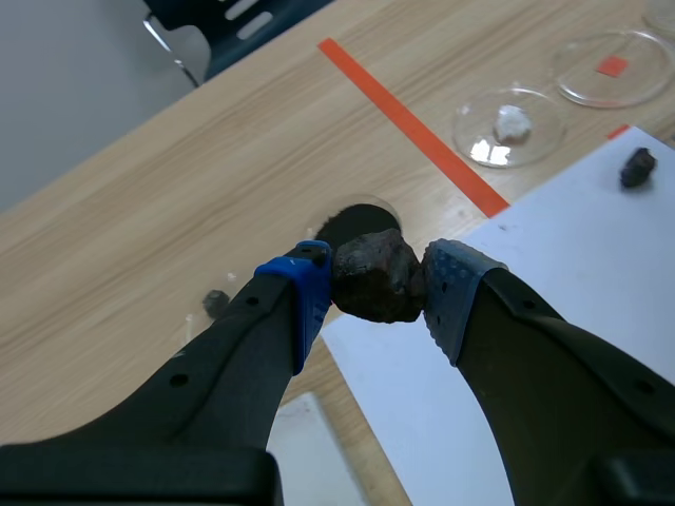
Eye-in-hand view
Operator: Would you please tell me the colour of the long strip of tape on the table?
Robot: Orange-red
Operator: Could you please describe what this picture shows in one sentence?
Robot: A two-fingered gripper holds a dark, rough rock above a wooden table where shallow clear dishes, small samples, a sheet of paper and strips of tape are laid out.
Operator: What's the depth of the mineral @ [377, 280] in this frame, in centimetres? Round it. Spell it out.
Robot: Fourteen centimetres
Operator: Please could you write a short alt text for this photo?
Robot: Gripper holding a dark rock over a table of samples.
